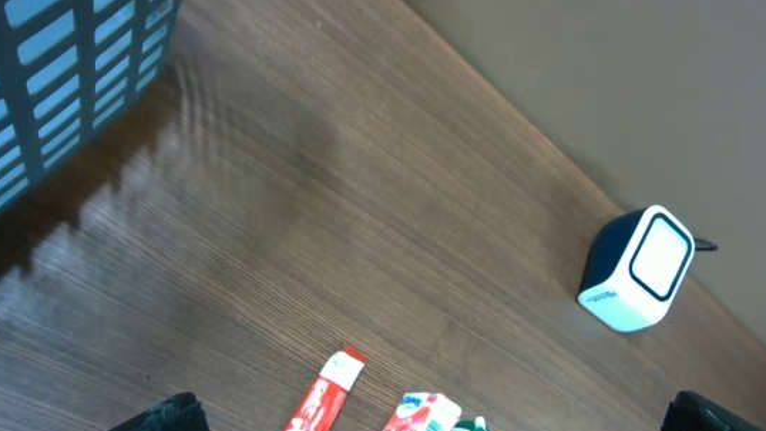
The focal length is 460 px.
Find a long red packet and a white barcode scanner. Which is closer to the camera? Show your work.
Long red packet: pixel (309, 426), depth ≈ 33.2 cm
White barcode scanner: pixel (641, 253), depth ≈ 49.2 cm
Depths: 33.2 < 49.2
Closer: long red packet
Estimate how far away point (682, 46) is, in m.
0.434
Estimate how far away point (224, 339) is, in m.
0.324
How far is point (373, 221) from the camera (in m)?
0.414
